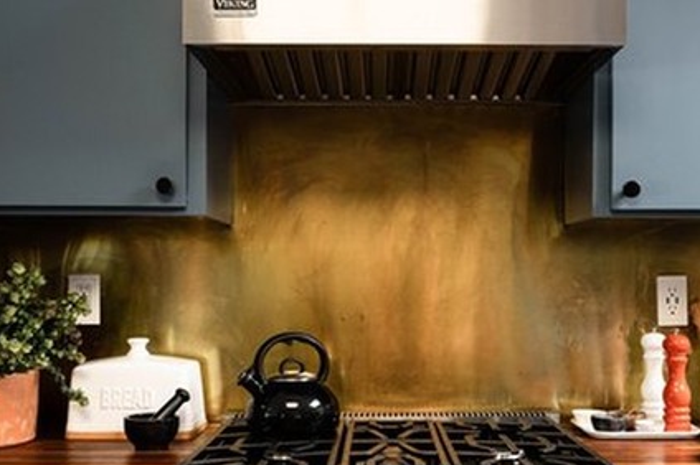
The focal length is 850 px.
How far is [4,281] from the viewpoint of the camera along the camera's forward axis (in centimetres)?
206

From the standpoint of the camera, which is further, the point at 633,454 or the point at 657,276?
the point at 657,276

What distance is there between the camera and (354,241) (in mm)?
2043

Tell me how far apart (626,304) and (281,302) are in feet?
2.71

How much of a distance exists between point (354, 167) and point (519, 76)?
0.45 m

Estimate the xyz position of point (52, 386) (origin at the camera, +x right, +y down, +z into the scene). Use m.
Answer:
(-0.71, 0.37, 2.05)

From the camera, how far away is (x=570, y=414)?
1.98 metres

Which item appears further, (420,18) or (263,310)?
(263,310)

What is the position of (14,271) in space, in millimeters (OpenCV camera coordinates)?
(-690, 82, 1797)

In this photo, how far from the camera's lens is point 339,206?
2.05m

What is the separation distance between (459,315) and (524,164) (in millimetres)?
394

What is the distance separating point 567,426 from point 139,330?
3.37 feet

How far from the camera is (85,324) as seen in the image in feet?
6.72

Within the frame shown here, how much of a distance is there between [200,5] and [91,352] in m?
0.93

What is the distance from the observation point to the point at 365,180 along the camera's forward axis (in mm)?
2054

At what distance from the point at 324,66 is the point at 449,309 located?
0.64 metres

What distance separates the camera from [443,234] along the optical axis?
2.04 m

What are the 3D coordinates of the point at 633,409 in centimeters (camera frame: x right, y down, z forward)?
(67, 42, 198)

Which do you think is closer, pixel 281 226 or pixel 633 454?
pixel 633 454

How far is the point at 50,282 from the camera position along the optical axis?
2060 mm

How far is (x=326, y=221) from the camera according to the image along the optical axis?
2.05m
